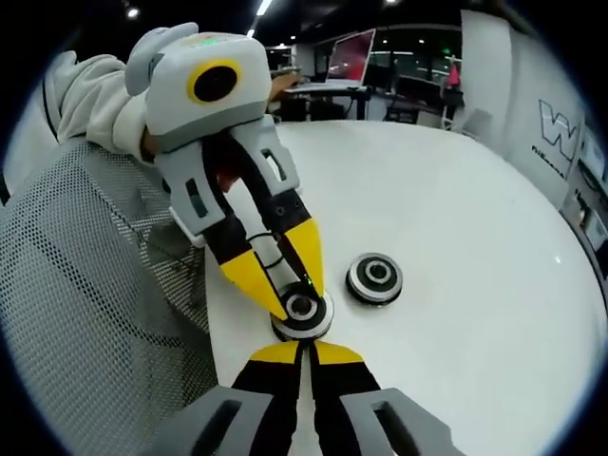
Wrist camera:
<question>Order the spot at <326, 126> and the spot at <269, 136> by distance to the camera: which is closest?
(A) the spot at <326, 126>
(B) the spot at <269, 136></question>
<answer>B</answer>
<question>Let me know the depth of the spot at <296, 228>.
(A) 7.1 inches
(B) 16.7 inches
(C) 4.6 inches
(D) 10.9 inches</question>
<answer>C</answer>
<question>Measure the straight-line distance from the spot at <396, 258> to the spot at <346, 337>.
(A) 1.4 inches
(B) 3.5 inches
(C) 5.6 inches
(D) 2.2 inches</question>
<answer>B</answer>
<question>What distance separates the spot at <383, 265> from the spot at <269, 136>?
(A) 4.9 inches
(B) 10.7 inches
(C) 51.2 inches
(D) 23.4 inches</question>
<answer>A</answer>
